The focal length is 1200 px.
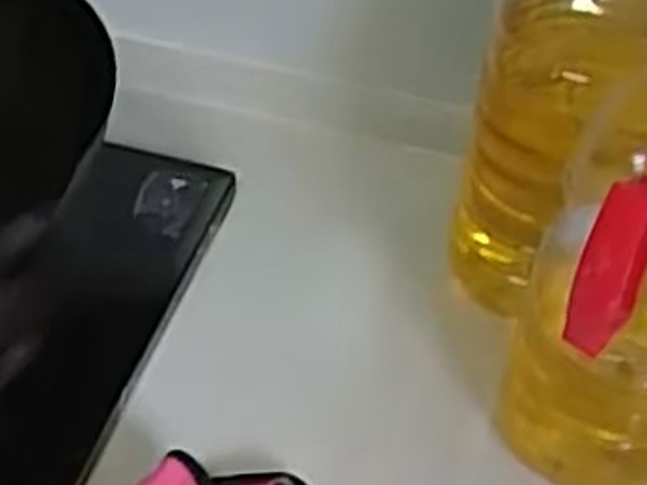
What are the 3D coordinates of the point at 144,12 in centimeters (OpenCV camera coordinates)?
(-17.6, -22.6, 116.8)

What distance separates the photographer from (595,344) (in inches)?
23.75

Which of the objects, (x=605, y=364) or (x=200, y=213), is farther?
(x=200, y=213)

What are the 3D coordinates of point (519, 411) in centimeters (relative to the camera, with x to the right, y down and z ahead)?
(11.6, 10.0, 72.1)

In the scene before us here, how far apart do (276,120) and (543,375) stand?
0.331 metres

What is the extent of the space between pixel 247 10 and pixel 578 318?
0.652 m

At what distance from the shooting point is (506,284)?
2.625 ft

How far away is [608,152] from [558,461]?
191 mm

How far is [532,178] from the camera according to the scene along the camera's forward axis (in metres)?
0.731

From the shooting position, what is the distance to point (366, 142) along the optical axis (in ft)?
3.029

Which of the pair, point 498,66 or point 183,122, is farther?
point 183,122

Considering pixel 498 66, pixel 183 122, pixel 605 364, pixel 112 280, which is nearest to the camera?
pixel 605 364

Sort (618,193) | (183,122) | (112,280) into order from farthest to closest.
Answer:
1. (183,122)
2. (112,280)
3. (618,193)

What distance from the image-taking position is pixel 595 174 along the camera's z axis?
622 millimetres

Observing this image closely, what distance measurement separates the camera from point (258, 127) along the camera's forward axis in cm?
92.9

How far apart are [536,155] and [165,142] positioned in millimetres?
326

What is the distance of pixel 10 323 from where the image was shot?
70.6 centimetres

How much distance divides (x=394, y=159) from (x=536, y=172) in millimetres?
212

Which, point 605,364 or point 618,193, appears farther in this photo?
point 605,364

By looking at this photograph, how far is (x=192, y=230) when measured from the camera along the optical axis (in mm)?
803

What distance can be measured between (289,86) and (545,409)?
1.110 ft

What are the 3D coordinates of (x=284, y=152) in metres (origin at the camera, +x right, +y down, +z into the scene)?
(-0.031, -0.071, 0.939)

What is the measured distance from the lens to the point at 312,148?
93.8 cm
